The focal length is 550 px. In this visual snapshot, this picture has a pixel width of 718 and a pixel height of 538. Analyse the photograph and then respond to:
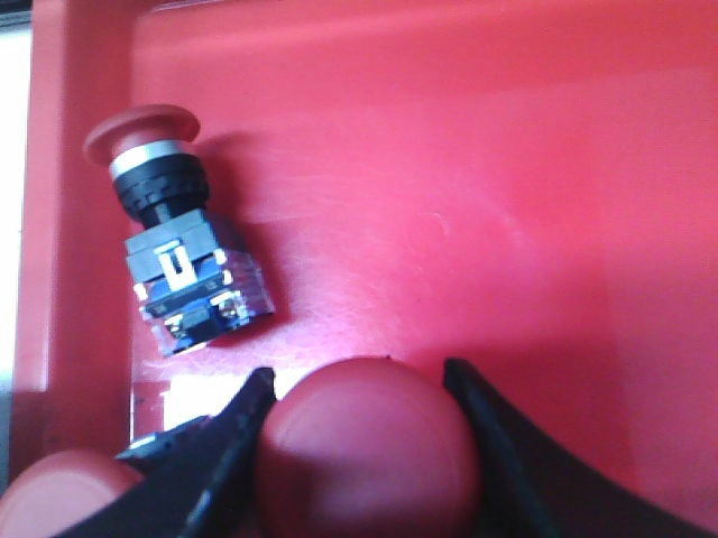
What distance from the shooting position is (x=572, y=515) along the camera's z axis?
6.3cm

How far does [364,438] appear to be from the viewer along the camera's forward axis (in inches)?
3.29

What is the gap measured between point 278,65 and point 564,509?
19.4 centimetres

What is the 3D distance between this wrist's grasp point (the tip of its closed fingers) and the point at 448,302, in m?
0.08

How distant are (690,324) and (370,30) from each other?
6.11 inches

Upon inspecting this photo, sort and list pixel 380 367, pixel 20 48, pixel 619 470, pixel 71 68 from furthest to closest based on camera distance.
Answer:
pixel 20 48, pixel 71 68, pixel 619 470, pixel 380 367

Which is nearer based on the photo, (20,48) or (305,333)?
(305,333)

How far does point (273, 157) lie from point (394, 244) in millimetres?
58

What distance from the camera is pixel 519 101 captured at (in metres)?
0.20

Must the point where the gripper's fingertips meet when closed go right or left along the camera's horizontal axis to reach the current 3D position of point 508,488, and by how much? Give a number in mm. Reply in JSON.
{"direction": "right", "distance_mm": 17}

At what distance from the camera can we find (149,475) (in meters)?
0.08

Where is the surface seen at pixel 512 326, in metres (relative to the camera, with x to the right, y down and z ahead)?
(0.054, 0.024, 0.190)

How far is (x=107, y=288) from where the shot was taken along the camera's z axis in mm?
201

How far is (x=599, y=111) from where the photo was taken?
7.87 inches

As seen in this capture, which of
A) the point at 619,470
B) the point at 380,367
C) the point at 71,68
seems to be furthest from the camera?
the point at 71,68

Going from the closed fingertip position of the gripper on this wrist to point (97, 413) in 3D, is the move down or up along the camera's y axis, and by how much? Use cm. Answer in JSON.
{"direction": "down", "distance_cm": 2.1}

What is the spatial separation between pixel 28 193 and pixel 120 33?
7.9 centimetres

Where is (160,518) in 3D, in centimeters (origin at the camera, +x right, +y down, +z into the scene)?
(-2.3, 3.1, 6.5)

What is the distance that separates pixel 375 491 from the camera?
0.266 feet

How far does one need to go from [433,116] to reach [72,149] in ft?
0.43

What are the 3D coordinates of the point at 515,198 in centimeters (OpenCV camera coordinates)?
(5.7, -2.0, 19.7)

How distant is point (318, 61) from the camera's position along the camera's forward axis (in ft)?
0.71

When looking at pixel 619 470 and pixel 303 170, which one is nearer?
pixel 619 470

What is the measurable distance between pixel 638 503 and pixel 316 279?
14.4cm

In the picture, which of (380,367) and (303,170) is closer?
(380,367)

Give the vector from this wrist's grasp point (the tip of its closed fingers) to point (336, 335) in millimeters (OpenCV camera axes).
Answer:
(-10, -4, 79)

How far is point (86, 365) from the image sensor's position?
0.19 meters
